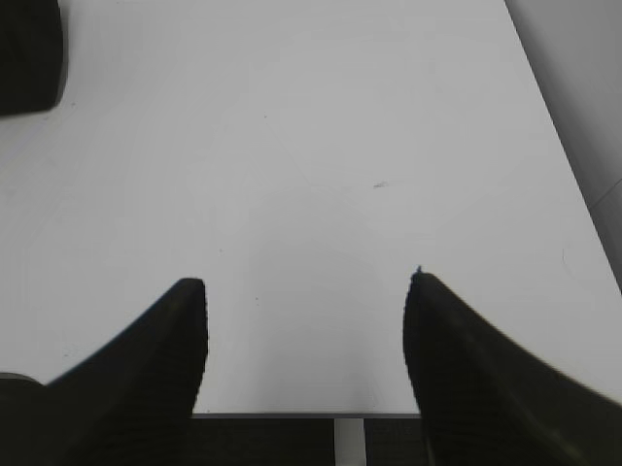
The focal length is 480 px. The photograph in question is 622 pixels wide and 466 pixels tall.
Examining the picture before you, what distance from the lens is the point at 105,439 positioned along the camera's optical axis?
0.203ft

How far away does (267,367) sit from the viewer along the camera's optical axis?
26.9 centimetres

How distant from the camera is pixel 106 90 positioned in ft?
1.21

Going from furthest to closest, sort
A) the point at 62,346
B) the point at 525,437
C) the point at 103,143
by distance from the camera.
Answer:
the point at 103,143 → the point at 62,346 → the point at 525,437

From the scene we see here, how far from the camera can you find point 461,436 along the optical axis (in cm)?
8.7

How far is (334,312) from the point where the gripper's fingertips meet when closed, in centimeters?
17.1

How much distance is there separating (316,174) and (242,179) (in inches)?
2.06

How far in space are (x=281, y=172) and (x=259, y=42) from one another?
0.455 ft

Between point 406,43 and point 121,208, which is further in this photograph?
point 406,43

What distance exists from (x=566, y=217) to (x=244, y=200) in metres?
0.22

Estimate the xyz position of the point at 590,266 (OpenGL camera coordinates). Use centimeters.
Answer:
(18.2, -3.4, -31.5)

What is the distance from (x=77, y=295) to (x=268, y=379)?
0.407 ft

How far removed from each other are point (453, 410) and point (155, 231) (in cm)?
25.4

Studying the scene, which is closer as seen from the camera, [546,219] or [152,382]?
[152,382]

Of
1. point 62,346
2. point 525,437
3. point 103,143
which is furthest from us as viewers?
point 103,143

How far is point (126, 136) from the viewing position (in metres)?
0.35

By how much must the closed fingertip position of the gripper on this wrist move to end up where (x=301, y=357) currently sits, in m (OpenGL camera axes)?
(-0.005, -0.056, -0.152)

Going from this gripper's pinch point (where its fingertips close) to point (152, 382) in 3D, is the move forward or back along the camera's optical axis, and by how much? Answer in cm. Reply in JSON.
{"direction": "back", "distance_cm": 4.0}

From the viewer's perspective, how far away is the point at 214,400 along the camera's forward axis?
0.849 ft

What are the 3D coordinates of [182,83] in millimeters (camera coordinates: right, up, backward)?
(-103, 104, -378)

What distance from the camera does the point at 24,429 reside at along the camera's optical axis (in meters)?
0.06

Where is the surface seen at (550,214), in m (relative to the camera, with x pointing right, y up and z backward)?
(0.165, 0.001, -0.334)

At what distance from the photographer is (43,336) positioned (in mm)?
271

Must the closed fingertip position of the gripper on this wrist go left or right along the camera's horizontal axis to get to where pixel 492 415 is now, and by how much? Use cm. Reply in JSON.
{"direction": "right", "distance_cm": 2.8}

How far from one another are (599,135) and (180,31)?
35.9 centimetres

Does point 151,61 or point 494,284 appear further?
point 151,61

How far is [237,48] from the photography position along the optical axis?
1.324 feet
